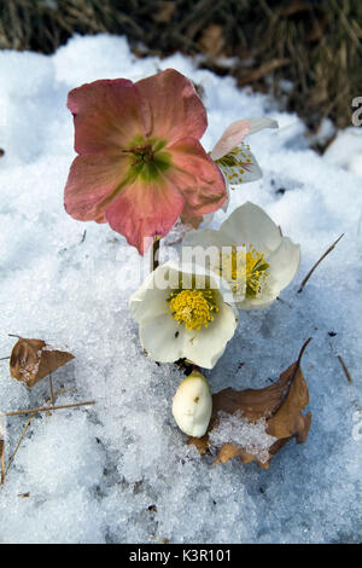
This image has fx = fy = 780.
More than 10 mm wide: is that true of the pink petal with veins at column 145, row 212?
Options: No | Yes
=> Yes
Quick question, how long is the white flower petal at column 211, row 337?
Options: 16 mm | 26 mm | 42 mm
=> 26 mm
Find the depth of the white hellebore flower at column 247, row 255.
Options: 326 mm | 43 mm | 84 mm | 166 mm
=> 326 mm
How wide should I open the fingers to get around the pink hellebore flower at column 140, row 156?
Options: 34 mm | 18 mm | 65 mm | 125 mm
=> 65 mm
